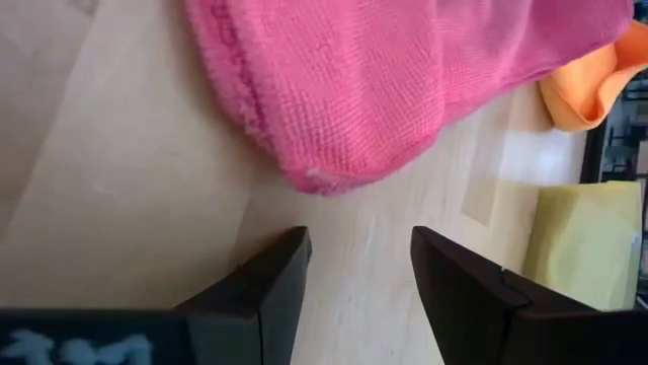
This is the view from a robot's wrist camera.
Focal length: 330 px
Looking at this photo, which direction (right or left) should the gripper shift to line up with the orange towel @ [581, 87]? right
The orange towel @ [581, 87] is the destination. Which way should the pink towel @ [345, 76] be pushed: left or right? right
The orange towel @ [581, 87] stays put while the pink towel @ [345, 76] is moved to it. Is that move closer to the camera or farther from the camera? farther
